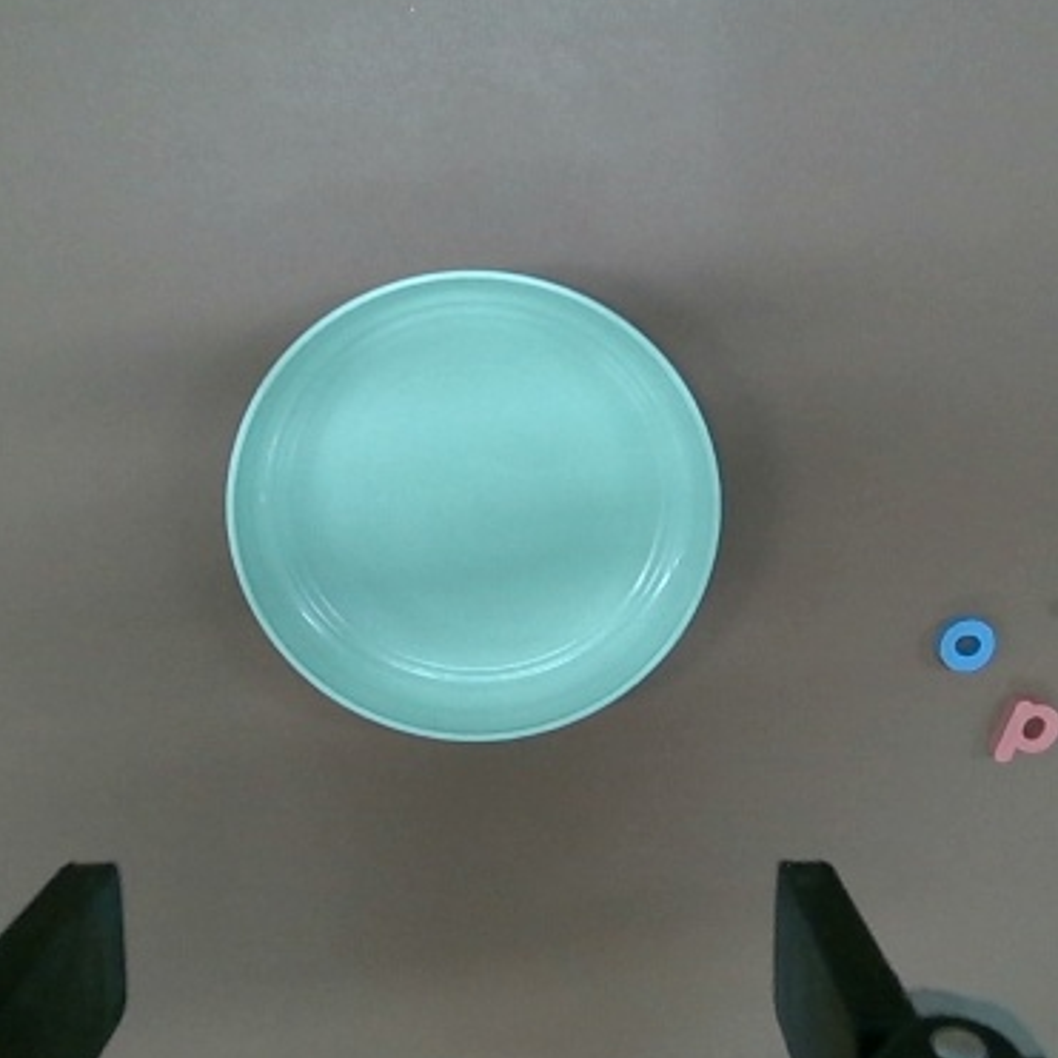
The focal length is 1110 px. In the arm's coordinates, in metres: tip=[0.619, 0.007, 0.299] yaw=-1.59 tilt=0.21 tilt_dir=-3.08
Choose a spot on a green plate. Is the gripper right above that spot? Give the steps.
Green plate: at (471, 500)
Spot straight below the gripper: (483, 405)
Error right in the image: about -0.005 m
Error up in the image: about -0.041 m
Image right, in the arm's axes = (cos(yaw), sin(yaw)) = (cos(-1.59), sin(-1.59)) = (-0.019, -1.000)
Image up, in the arm's axes = (-sin(yaw), cos(yaw)) = (1.000, -0.019)
Move = error right * image right + error up * image up = -0.005 * (-0.019, -1.000) + (-0.041) * (1.000, -0.019) = (-0.041, 0.006) m
Target = tip + move = (0.619, 0.007) + (-0.041, 0.006) = (0.578, 0.013) m
Distance to move = sqrt((-0.041)^2 + 0.006^2) = 0.041 m
Lined up (within 0.02 m)? 0.041 >= 0.02, so no
